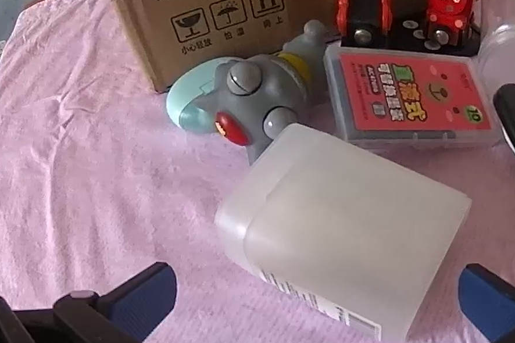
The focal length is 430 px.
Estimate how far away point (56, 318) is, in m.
0.079
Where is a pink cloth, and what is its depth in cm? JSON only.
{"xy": [82, 186], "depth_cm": 22.7}
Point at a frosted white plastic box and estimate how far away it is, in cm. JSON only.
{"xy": [311, 221], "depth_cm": 15.4}
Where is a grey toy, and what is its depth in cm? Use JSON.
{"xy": [260, 95], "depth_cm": 20.2}
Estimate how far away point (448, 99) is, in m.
0.214
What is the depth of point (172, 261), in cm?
19.2
